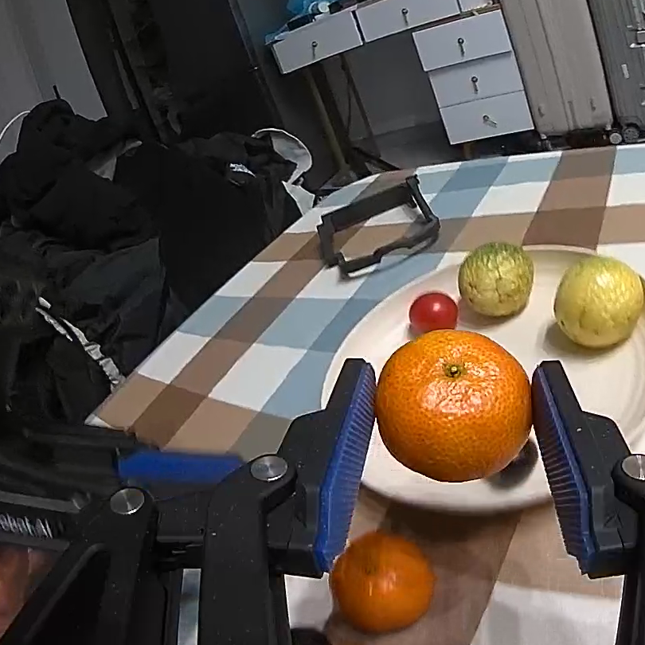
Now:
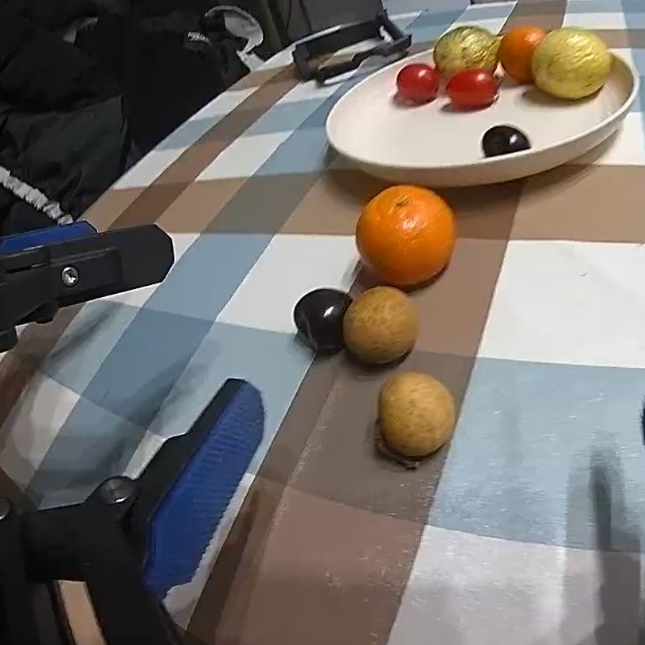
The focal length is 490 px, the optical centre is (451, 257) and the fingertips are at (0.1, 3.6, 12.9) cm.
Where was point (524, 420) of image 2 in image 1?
out of view
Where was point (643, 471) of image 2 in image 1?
out of view
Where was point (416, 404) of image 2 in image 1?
out of view
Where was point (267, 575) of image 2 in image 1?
out of view
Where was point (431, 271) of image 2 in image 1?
[407, 622]
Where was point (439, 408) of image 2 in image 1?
out of view
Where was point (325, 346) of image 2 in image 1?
out of view
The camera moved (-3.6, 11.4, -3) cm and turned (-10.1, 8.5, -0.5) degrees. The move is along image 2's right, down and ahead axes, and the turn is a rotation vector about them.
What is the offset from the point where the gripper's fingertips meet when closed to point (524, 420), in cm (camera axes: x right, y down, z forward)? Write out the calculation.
Match in image 1: out of view, so can't triangulate
Depth ≈ 15.7 cm
Right of the camera ≈ 2.4 cm
Down from the camera ≈ 5.5 cm
Offset = (right, down, depth) − fingertips = (2.4, 5.5, 15.7) − (0.1, 3.6, 12.9) = (2.3, 1.9, 2.8) cm
Between the fingers? no
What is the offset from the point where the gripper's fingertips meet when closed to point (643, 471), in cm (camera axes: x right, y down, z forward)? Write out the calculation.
Match in image 1: out of view, so can't triangulate
Depth ≈ 13.3 cm
Right of the camera ≈ 5.9 cm
Down from the camera ≈ 6.6 cm
Offset = (right, down, depth) − fingertips = (5.9, 6.6, 13.3) − (0.1, 3.6, 12.9) = (5.8, 3.0, 0.4) cm
Between the fingers? no
